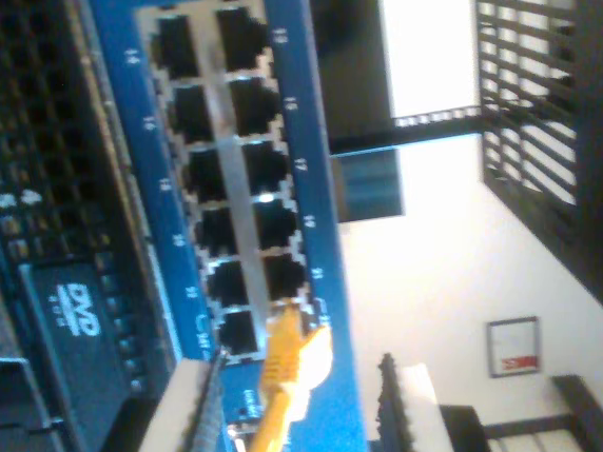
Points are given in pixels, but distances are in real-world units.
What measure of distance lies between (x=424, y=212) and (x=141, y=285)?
4.077m

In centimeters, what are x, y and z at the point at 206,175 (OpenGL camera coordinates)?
(-2.2, 1.1, -14.6)

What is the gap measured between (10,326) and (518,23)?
0.411 meters

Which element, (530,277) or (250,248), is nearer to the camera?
(250,248)

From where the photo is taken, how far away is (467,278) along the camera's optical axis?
4540 millimetres

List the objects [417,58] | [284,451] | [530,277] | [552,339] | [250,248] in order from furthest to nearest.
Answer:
[552,339] > [530,277] > [417,58] > [284,451] > [250,248]

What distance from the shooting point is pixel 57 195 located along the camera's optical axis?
0.440 feet

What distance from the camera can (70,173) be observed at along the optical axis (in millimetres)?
133

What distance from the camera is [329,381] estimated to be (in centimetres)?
16.9

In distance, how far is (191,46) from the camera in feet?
0.442

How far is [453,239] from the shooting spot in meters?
4.327

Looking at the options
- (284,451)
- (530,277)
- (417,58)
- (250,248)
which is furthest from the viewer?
(530,277)

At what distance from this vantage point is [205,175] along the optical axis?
0.146 metres

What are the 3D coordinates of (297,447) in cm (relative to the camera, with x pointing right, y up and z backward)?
(-0.1, -6.1, -17.7)

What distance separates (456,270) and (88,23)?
4.516 m

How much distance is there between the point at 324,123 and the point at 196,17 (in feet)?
0.114

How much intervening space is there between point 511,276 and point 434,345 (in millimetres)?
763

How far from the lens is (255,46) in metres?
0.136

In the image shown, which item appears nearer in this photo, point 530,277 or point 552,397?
point 530,277

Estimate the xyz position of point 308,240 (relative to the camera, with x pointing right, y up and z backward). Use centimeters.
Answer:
(0.2, -0.4, -15.3)

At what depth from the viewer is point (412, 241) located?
4.224 m

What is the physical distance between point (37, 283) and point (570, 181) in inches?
13.91

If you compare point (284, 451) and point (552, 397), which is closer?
point (284, 451)
